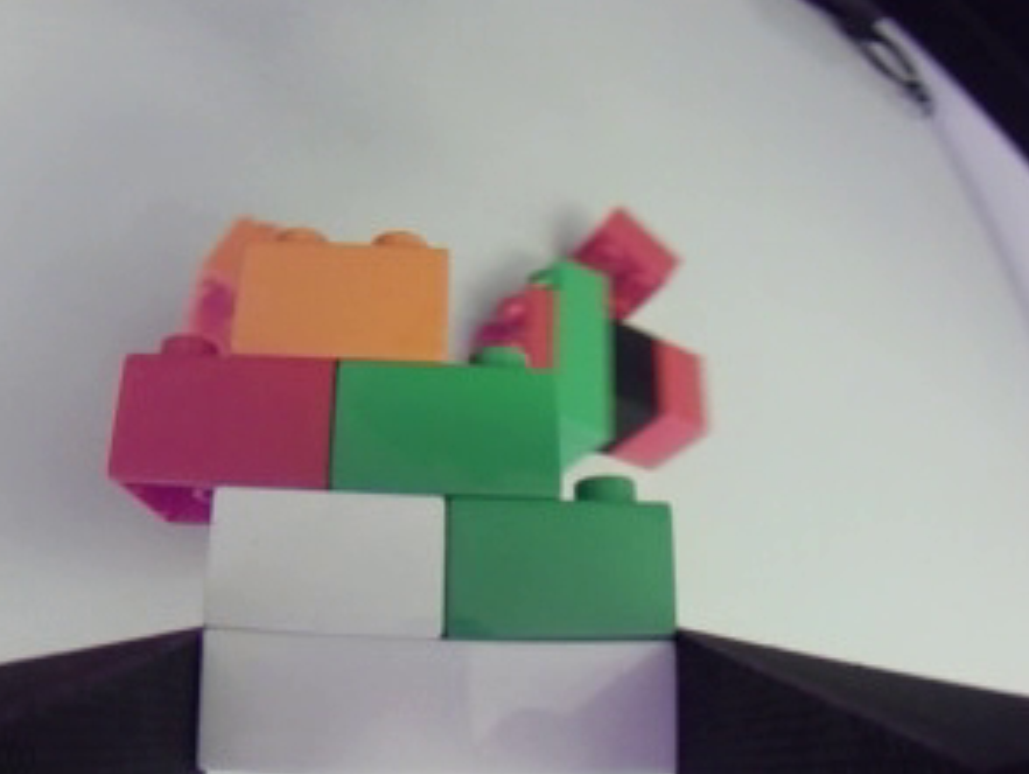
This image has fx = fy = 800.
**Question:** With left and right reversed by mistake, which of the orange brick at pixel (330, 299) or the green brick at pixel (558, 565) would be picked as 'the one on the right'?
**Answer:** The orange brick.

**Question:** So that the arms' paths don't cross, which object should the right-hand arm in the image handle, the green brick at pixel (558, 565) or the orange brick at pixel (330, 299)?
**Answer:** The green brick.

**Question:** Cropping in from just one edge, from which edge, bottom or top, would the orange brick at pixel (330, 299) survive longer than the green brick at pixel (558, 565)?
**Answer:** Bottom.

